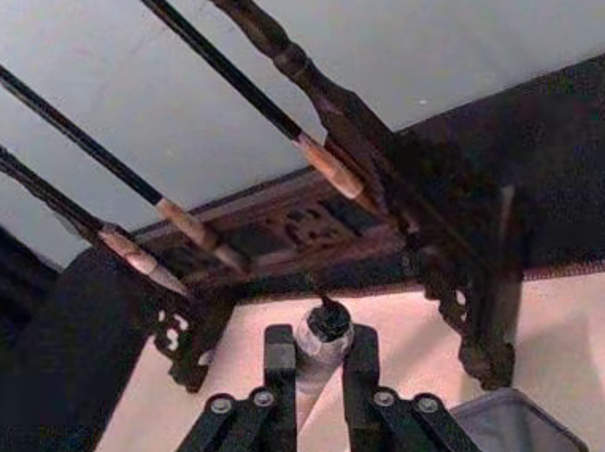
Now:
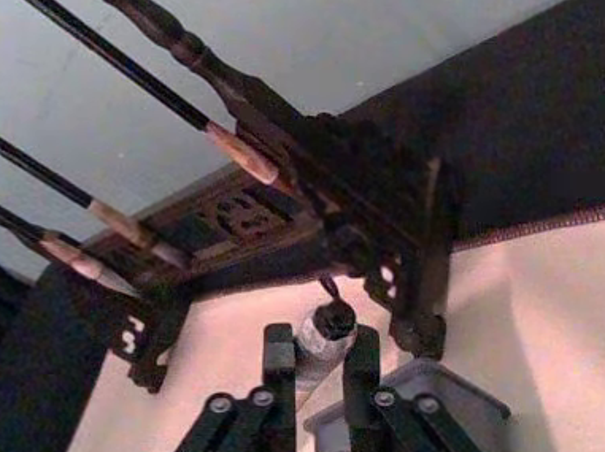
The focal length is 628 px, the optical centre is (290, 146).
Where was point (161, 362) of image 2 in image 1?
[202, 362]
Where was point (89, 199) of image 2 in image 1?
[159, 196]
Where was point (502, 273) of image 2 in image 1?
[579, 307]
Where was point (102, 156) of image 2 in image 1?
[150, 151]
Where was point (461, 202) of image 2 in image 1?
[532, 230]
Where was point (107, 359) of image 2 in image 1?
[144, 354]
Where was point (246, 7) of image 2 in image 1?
[319, 17]
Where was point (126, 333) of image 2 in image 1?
[170, 331]
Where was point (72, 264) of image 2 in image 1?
[127, 258]
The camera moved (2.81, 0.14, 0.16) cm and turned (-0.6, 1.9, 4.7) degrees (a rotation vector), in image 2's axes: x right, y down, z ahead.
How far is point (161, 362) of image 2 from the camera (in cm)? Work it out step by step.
Match in image 1: (202, 362)
Lens distortion: small
With the camera's turn undone = (202, 362) rotated by (0.6, -1.9, -4.7) degrees = (199, 363)
Parallax in x = 199 - 161 = 38 px
Pixels from centre = 199 - 290 = -91 px
Depth = (focal length * move right - pixels from centre * move ahead) / parallax = (628 * 2.81 - (-91) * 0.16) / 38 = (1764.68 - (-14.56)) / 38 = 1779.24 / 38 = 46.8 cm
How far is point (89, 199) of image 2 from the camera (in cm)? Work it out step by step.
Match in image 1: (159, 196)
Lens distortion: small
With the camera's turn undone = (159, 196) rotated by (0.6, -1.9, -4.7) degrees = (142, 201)
Parallax in x = 142 - 89 = 53 px
Pixels from centre = 142 - 290 = -148 px
Depth = (focal length * move right - pixels from centre * move ahead) / parallax = (628 * 2.81 - (-148) * 0.16) / 53 = (1764.68 - (-23.68)) / 53 = 1788.36 / 53 = 33.7 cm
